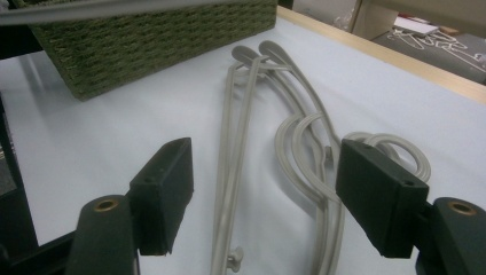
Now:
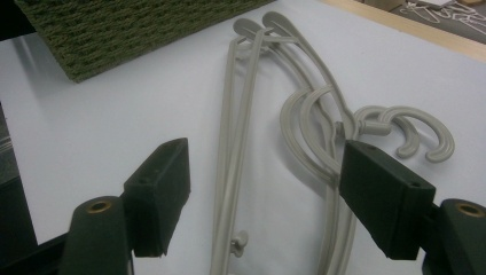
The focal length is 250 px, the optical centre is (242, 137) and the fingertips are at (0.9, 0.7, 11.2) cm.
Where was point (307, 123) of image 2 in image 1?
[299, 146]
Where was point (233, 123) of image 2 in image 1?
[230, 144]
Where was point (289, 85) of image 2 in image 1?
[283, 110]
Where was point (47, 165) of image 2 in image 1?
[50, 176]
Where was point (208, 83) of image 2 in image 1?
[207, 105]
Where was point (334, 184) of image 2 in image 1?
[323, 205]
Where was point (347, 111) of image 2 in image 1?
[335, 136]
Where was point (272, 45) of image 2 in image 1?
[268, 72]
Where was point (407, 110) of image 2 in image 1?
[390, 137]
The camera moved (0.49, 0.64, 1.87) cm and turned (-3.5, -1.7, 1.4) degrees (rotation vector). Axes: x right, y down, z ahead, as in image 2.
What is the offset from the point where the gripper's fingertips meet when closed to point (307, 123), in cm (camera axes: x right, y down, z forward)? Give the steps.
Match in image 1: (299, 146)
Lens distortion: small
Without the rotation = (299, 146) rotated by (3.5, 1.7, -1.4) degrees = (307, 129)
Shift in y = 129 - 123 = 6 px, too small to triangulate
Depth by eye ~ 23.4 cm
Right of the camera = (x - centre x) * depth / focal length = (307 - 242) * 23.4 / 250 = 6.1 cm
Down from the camera = (y - centre y) * depth / focal length = (123 - 137) * 23.4 / 250 = -1.3 cm
From the fingertips = (right, down, depth) - fingertips = (6.1, -1.3, 23.4) - (0.9, 0.7, 11.2) = (5.2, -2.0, 12.2) cm
Between the fingers? no
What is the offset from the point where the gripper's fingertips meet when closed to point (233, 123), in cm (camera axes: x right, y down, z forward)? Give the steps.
Match in image 1: (230, 144)
Lens distortion: small
Without the rotation = (230, 144) rotated by (3.5, 1.7, -1.4) degrees = (237, 129)
Shift in y = 129 - 123 = 6 px, too small to triangulate
Depth by eye ~ 26.3 cm
Right of the camera = (x - centre x) * depth / focal length = (233 - 242) * 26.3 / 250 = -0.9 cm
Down from the camera = (y - centre y) * depth / focal length = (123 - 137) * 26.3 / 250 = -1.5 cm
From the fingertips = (right, down, depth) - fingertips = (-0.9, -1.5, 26.3) - (0.9, 0.7, 11.2) = (-1.8, -2.2, 15.1) cm
Between the fingers? no
